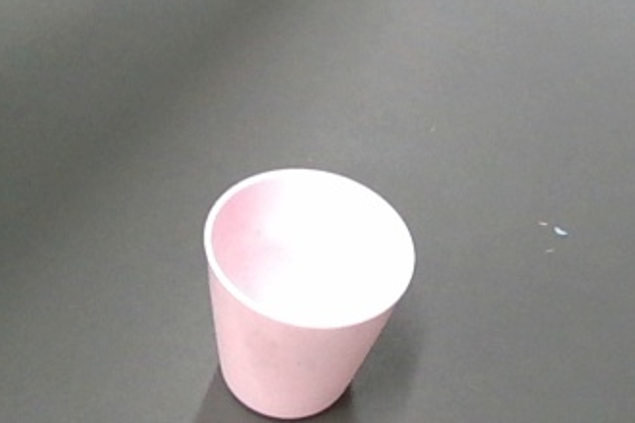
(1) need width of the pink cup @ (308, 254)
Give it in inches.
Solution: 2.8 in
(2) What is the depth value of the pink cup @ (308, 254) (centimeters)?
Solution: 31.3 cm
